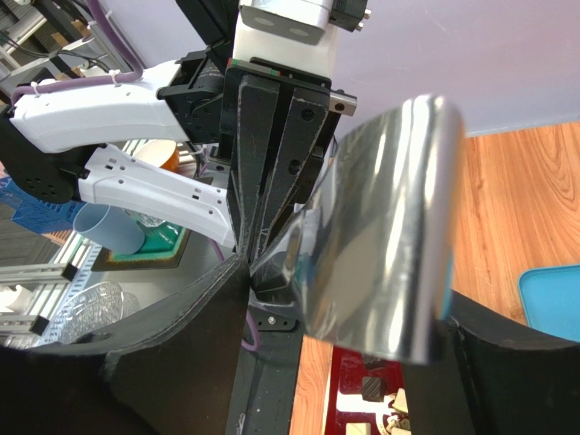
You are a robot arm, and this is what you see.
Pixel (x=278, y=400) is at a depth of 19.8 inches.
The estimated depth of pixel (x=214, y=115) from the camera is 12.8 inches.
Looking through the camera, pixel (x=420, y=83) is about 25.5 inches away.
